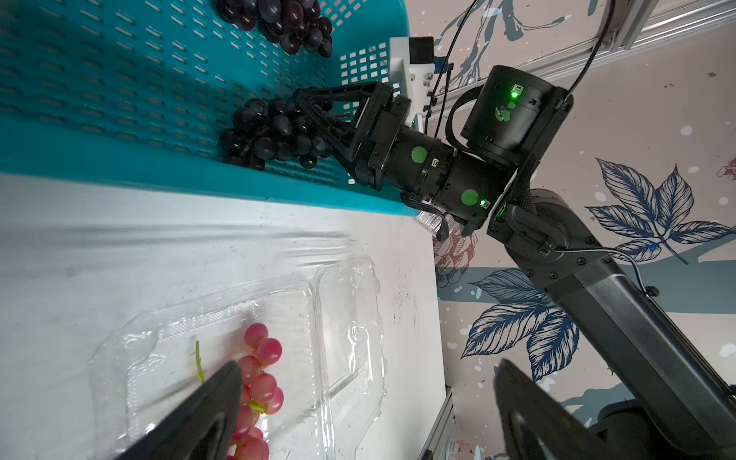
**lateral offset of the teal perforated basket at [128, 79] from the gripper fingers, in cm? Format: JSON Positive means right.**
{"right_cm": -15.2}

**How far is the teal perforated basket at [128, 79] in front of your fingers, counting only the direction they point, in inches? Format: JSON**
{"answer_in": 4.9}

